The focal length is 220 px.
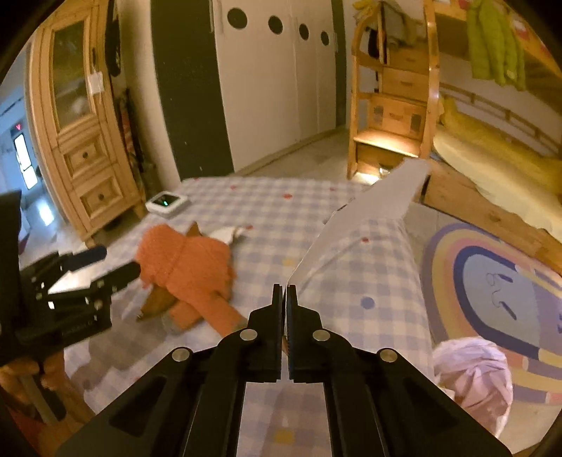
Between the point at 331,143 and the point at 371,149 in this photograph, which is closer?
the point at 371,149

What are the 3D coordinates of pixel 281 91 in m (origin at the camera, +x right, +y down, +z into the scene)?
(-0.017, -1.094, 1.329)

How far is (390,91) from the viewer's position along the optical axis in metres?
1.295

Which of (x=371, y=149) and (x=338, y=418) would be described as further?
(x=371, y=149)

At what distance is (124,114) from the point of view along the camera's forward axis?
0.909 metres

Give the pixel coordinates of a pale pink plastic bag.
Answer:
[474,379]

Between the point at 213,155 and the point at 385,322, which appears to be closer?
the point at 385,322

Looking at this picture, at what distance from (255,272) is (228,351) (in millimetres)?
172

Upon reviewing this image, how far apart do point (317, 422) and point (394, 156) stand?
1.384 metres

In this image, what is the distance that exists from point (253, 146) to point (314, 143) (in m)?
0.792

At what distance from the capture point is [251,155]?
139.3cm

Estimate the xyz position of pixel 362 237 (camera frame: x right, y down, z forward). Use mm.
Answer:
(103, -3, 273)

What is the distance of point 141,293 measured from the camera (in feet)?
0.721

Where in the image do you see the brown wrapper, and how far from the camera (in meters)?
[155,305], 0.182 meters

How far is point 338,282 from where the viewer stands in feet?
0.725

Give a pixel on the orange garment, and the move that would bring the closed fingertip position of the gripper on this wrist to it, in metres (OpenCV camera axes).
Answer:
[190, 267], offset (-0.092, -0.010, 0.067)

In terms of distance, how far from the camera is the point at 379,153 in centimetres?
119.9

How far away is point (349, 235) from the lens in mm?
278

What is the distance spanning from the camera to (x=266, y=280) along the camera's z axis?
23.0cm

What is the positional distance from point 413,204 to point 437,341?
2.664ft
